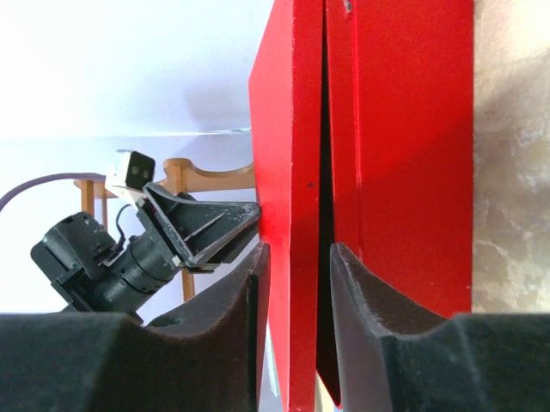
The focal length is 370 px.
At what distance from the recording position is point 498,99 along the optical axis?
14.1 cm

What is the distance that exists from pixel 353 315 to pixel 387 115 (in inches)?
3.20

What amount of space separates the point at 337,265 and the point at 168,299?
63.0 cm

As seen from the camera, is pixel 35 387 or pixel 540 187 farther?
pixel 540 187

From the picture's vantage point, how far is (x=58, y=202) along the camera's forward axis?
2.324 ft

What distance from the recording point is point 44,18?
1.412 ft

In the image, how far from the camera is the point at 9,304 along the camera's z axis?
2.182 feet

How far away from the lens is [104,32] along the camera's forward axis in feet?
1.504

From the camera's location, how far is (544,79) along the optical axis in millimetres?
120

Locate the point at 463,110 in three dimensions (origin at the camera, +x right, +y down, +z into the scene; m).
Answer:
(0.079, -0.040, 0.151)

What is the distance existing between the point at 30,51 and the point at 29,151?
29.6 cm

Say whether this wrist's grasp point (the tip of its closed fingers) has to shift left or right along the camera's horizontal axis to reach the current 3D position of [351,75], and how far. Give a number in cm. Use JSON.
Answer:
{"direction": "right", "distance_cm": 1.8}

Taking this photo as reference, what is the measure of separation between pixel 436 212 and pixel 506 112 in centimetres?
4.7

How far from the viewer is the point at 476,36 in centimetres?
15.0

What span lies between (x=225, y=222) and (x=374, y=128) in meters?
0.256

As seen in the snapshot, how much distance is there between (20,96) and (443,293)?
0.650 metres

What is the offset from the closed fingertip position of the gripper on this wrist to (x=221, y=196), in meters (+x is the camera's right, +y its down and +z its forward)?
(-0.112, -0.035, 0.578)

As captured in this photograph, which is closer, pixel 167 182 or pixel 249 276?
pixel 249 276

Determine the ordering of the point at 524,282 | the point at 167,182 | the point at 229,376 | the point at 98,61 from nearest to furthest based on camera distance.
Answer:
1. the point at 229,376
2. the point at 524,282
3. the point at 98,61
4. the point at 167,182

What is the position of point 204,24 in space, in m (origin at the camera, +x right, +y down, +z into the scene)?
(-0.084, -0.218, 0.458)

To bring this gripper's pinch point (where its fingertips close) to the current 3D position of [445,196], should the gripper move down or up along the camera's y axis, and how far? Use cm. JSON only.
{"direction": "up", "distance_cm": 2.2}

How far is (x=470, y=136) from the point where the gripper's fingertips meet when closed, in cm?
8.8

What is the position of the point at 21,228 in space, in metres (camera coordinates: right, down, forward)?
(-0.447, 0.041, 0.691)

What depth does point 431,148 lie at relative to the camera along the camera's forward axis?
149 millimetres

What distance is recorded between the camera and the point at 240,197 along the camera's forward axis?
73.0 centimetres

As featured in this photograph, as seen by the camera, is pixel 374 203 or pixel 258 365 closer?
pixel 258 365

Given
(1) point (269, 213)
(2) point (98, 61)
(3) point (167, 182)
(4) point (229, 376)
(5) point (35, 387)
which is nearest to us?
(5) point (35, 387)
